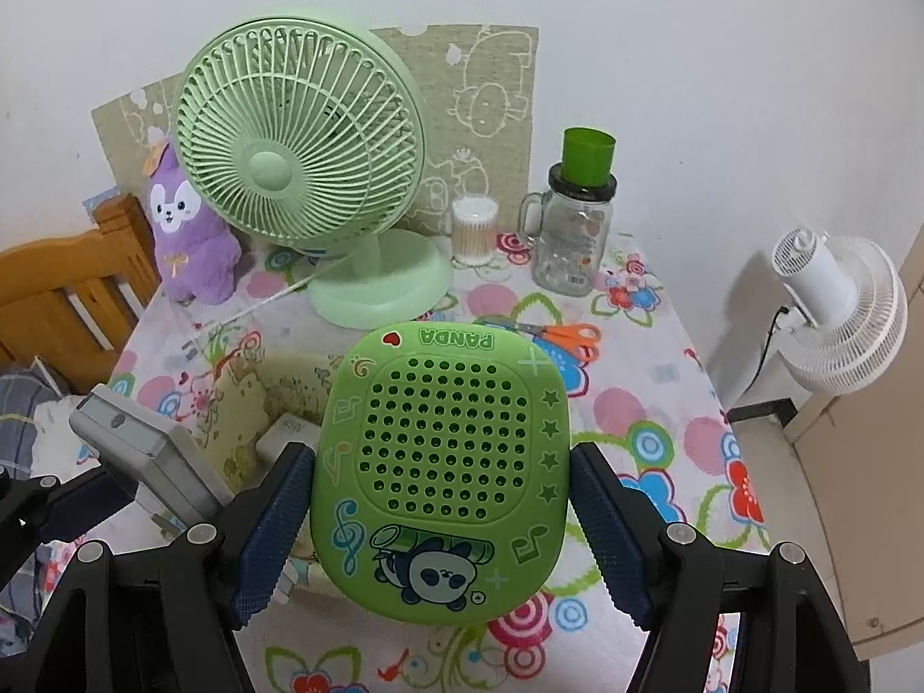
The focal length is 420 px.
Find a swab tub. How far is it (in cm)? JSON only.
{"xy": [474, 230], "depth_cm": 47.6}
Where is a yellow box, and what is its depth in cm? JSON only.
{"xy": [242, 399], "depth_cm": 30.3}
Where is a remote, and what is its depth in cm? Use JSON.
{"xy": [141, 440], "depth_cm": 8.5}
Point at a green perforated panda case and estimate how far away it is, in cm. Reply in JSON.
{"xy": [445, 460], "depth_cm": 11.4}
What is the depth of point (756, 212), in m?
0.538
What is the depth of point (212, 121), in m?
0.241
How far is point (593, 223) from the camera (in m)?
0.394
